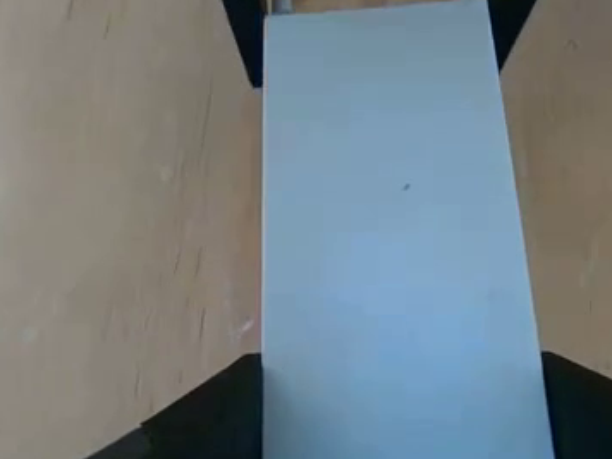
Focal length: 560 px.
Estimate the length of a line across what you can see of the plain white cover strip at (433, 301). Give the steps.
Physical span ≈ 4.9 cm
Opposite edges: (263, 301), (532, 301)
Apparent span = 532 − 263 = 269 px
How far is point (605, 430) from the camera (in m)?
0.082
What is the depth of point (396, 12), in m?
0.122
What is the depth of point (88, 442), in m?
0.144
